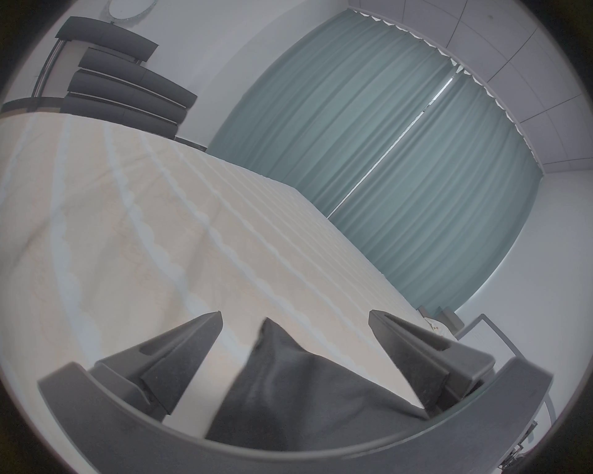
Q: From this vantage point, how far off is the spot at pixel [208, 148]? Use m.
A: The depth is 1.682 meters.
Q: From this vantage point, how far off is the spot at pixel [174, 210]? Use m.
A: The depth is 0.154 meters.
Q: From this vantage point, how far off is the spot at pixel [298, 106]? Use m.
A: The depth is 1.319 meters.
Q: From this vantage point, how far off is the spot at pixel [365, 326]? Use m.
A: The depth is 0.262 meters.
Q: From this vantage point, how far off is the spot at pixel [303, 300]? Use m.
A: The depth is 0.202 meters.
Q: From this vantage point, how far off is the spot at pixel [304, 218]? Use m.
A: The depth is 0.570 meters.
